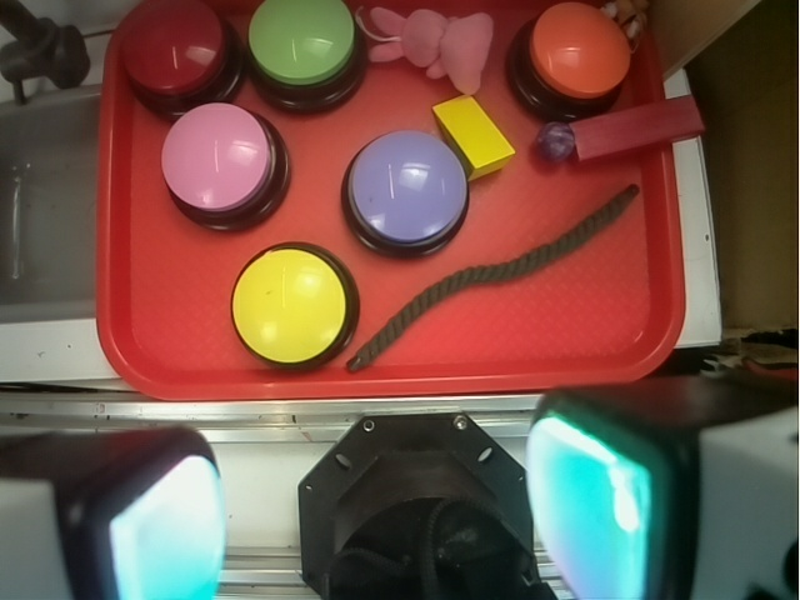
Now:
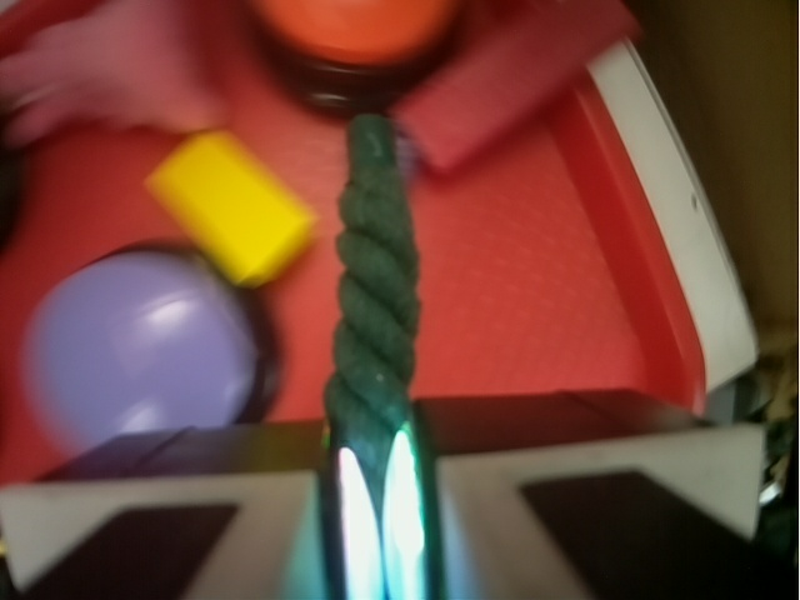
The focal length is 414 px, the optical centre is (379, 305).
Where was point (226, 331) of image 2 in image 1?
[461, 186]
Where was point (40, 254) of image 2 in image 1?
[357, 120]
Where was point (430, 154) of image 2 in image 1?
[578, 150]
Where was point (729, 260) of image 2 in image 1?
[716, 278]
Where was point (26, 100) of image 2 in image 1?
[390, 40]
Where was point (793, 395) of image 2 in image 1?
[733, 373]
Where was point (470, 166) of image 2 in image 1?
[593, 168]
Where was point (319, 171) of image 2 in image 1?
[517, 139]
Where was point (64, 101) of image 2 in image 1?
[411, 51]
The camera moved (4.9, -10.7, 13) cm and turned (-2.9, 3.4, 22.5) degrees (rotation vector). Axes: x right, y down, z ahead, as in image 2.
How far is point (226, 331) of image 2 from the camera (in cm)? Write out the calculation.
Match in image 1: (461, 186)
Lens distortion: small
With the camera's turn undone = (461, 186) rotated by (2.9, -3.4, -22.5) degrees = (381, 146)
Parallax in y = 146 - 331 = -185 px
Pixels from centre = 146 - 305 = -159 px
Depth = (focal length × move down - pixels from centre × move ahead) / parallax = (414 × (-10.7) - (-159) × 13) / (-185) = (-4429.8 - (-2067)) / (-185) = -2362.8 / (-185) = 12.8 cm
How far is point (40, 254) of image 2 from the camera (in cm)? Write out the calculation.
Match in image 1: (357, 120)
Lens distortion: too large to triangulate
Depth ≈ 15.4 cm
